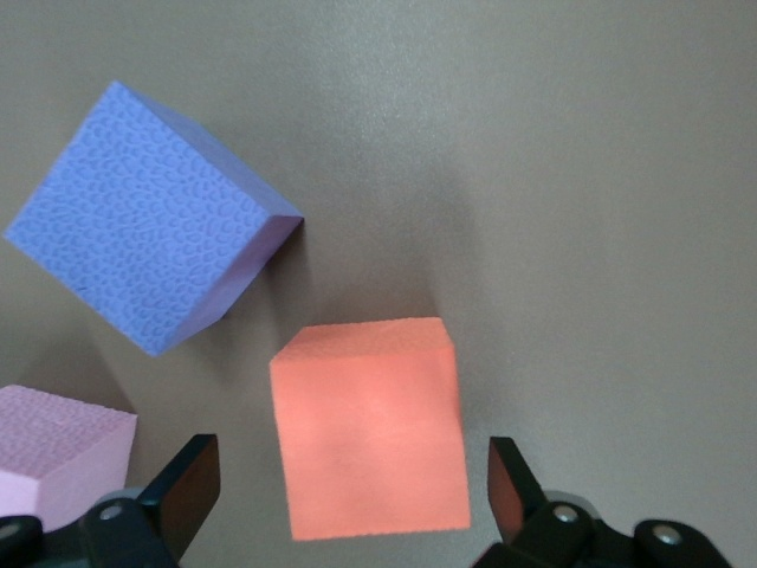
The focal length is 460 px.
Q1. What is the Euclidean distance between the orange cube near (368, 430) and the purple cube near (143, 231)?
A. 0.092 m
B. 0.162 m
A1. A

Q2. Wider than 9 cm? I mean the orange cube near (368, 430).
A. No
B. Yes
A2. A

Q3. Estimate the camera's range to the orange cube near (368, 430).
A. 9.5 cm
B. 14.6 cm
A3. B

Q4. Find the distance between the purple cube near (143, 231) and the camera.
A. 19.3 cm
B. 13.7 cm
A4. B

